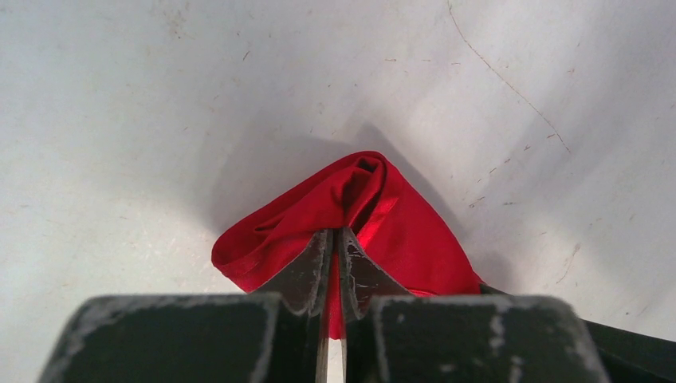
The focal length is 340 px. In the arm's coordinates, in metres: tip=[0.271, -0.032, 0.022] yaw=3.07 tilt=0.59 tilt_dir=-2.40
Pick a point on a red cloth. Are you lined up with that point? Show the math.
Red cloth: at (358, 195)
Where the gripper would land: (322, 217)
Error right in the image ≈ 0.011 m
Error up in the image ≈ 0.017 m
Image right, in the arm's axes = (cos(yaw), sin(yaw)) = (cos(3.07), sin(3.07)) = (-0.997, 0.072)
Image up, in the arm's axes = (-sin(yaw), cos(yaw)) = (-0.072, -0.997)
Move = error right × image right + error up × image up = 0.011 × (-0.997, 0.072) + 0.017 × (-0.072, -0.997) = (-0.012, -0.016) m
Target = tip + move = (0.271, -0.032) + (-0.012, -0.016) = (0.259, -0.048) m
Distance to move = √((-0.012)² + (-0.016)²) = 0.02000 m
Lined up (within 0.02 m)? 0.02000 ≥ 0.02, so no
